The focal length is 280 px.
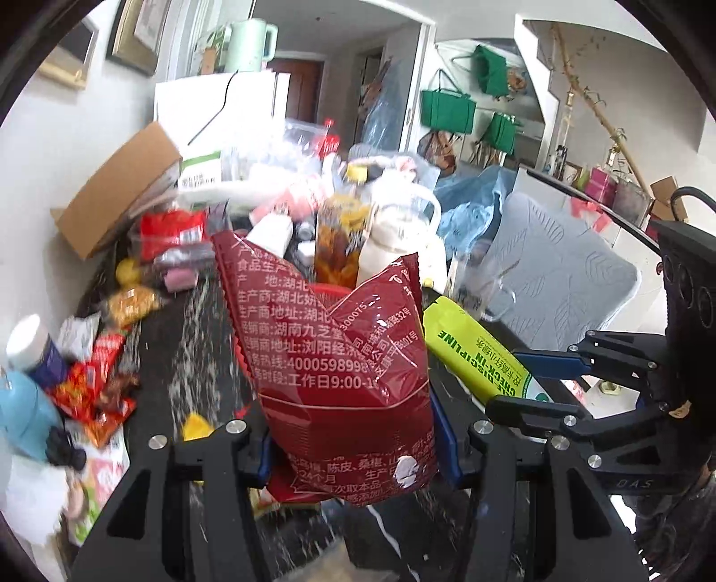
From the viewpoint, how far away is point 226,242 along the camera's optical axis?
2.63 inches

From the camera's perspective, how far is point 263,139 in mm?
542

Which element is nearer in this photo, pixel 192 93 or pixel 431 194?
pixel 431 194

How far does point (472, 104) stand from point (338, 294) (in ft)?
6.835

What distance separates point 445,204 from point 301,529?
71.22 inches

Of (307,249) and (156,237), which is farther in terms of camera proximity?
(307,249)

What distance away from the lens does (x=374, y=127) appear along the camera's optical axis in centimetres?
187.6

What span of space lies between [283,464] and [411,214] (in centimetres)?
33.4

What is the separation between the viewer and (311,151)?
23.33 inches

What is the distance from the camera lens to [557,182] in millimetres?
1203

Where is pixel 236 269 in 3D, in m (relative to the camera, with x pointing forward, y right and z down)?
(0.065, -0.031, -0.009)

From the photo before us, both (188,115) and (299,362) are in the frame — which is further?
(188,115)

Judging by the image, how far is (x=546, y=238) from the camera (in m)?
0.585

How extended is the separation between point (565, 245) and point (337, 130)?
10.379 ft

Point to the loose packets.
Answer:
[103, 390]

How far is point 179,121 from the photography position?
25.32 inches

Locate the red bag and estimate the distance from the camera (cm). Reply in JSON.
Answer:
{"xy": [340, 372], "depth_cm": 6.5}

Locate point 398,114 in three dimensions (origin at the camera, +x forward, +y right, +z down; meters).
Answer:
(1.728, 0.321, -1.438)

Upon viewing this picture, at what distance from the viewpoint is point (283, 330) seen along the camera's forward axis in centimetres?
6.4
